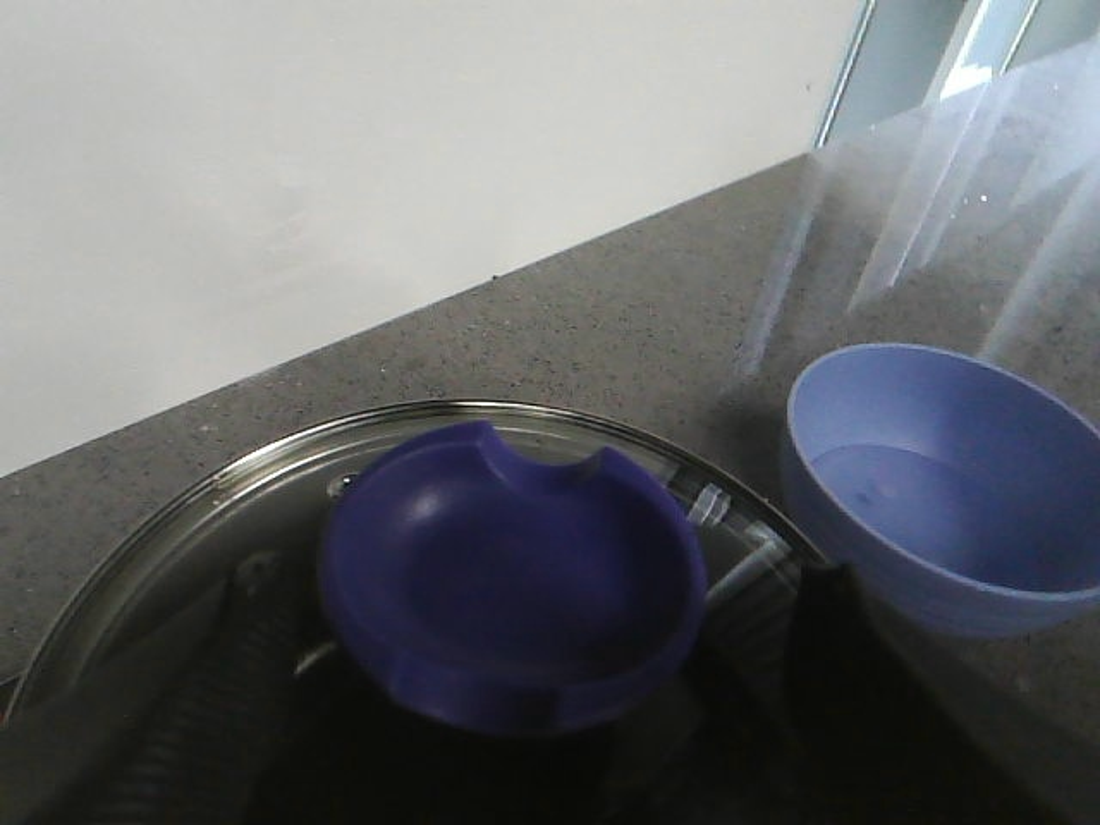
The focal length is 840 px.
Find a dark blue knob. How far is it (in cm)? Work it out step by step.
Location: (514, 576)
Endpoints: (324, 542), (700, 624)
Apparent size = sqrt((700 - 324)**2 + (624 - 542)**2) = 385 px
Actual size ~ 6.0 cm
Distance from the camera = focal length * actual size / apparent size = 840 * 6.0 / 385 = 13.1 cm
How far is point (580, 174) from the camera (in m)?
0.534
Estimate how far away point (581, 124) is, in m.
0.507
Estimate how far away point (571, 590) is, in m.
0.140
